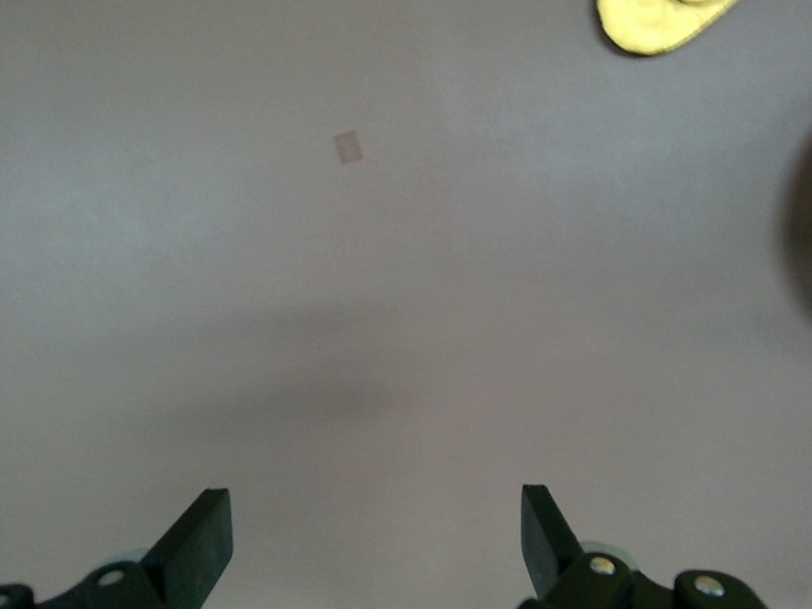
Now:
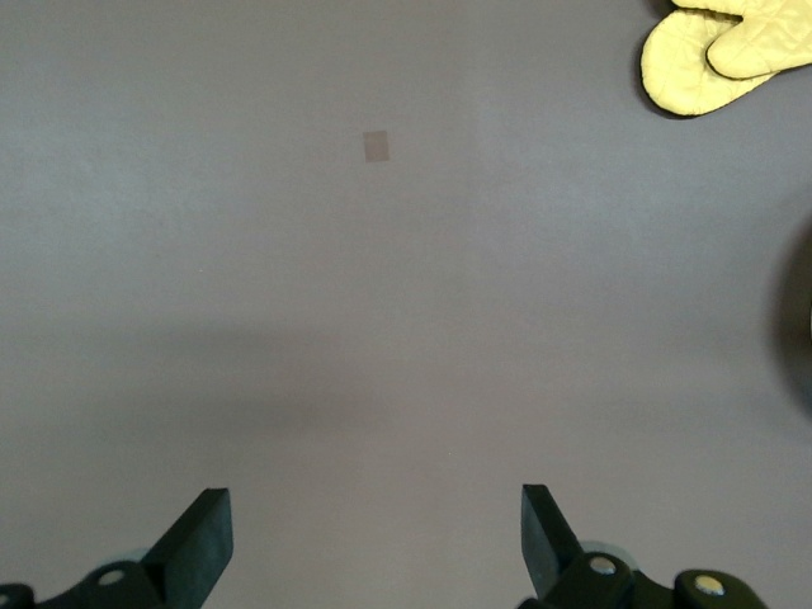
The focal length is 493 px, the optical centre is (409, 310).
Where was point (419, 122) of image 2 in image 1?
[385, 115]
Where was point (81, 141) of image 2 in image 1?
[83, 196]
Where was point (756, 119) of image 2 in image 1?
[734, 40]
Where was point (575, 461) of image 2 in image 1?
[596, 418]
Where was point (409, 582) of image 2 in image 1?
[455, 552]
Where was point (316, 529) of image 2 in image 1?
[360, 514]
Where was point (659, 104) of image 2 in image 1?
[623, 47]
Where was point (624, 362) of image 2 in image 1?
[631, 314]
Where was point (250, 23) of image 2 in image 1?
[208, 53]
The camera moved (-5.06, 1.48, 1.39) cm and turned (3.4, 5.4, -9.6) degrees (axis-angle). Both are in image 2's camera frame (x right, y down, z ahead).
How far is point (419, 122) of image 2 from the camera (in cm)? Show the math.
In image 1: (385, 115)
Lens distortion: small
Corrected for the turn = (385, 115) rotated by (-3.4, -5.4, 9.6) degrees = (369, 142)
Shift in x = 369 - 419 = -50 px
Pixels from centre = 369 - 409 = -40 px
Depth = (focal length × move right - pixels from centre × move ahead) / shift = (493 × (-5.06) - (-40) × 1.39) / (-50) = (-2494.58 - (-55.6)) / (-50) = -2438.98 / (-50) = 48.8 cm
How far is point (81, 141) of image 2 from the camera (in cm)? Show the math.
In image 1: (83, 196)
Lens distortion: small
Corrected for the turn = (83, 196) rotated by (-3.4, -5.4, 9.6) degrees = (41, 160)
Shift in x = 41 - 81 = -40 px
Pixels from centre = 41 - 409 = -368 px
Depth = (focal length × move right - pixels from centre × move ahead) / shift = (493 × (-5.06) - (-368) × 1.39) / (-40) = (-2494.58 - (-511.52)) / (-40) = -1983.06 / (-40) = 49.6 cm
